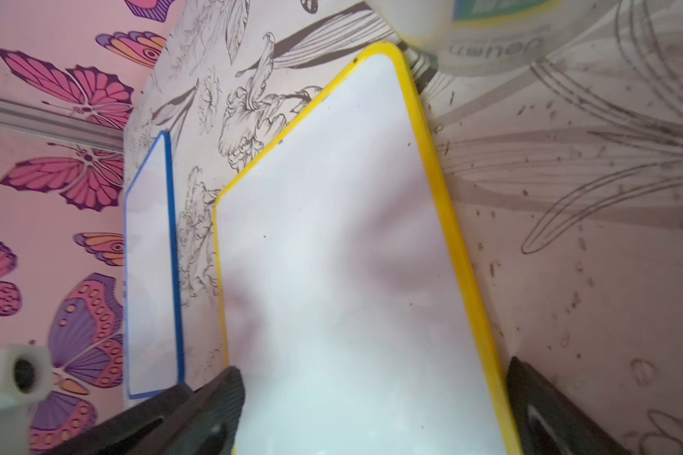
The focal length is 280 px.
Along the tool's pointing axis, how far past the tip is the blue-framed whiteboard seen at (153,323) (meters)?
Around 0.196 meters to go.

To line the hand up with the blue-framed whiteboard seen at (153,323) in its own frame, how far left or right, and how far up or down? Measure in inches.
It's 11.1 inches to the left and 6.8 inches down in the gripper's frame.

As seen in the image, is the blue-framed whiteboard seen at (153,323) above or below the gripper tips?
The blue-framed whiteboard seen at (153,323) appears above the gripper tips in the image.

